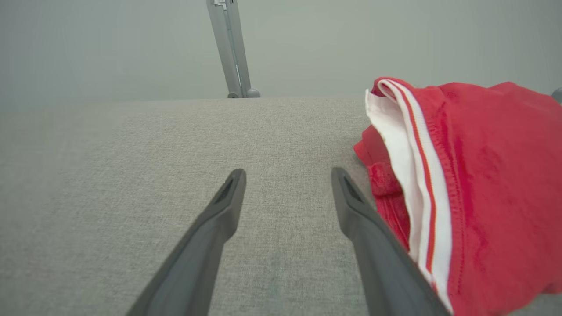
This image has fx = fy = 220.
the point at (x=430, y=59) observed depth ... 583mm
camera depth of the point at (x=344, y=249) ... 150mm
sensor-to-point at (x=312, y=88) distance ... 678mm
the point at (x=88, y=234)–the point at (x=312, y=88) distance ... 633mm
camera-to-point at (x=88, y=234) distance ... 170mm
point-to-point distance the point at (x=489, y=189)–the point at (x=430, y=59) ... 607mm
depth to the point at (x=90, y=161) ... 241mm
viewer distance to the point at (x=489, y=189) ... 132mm
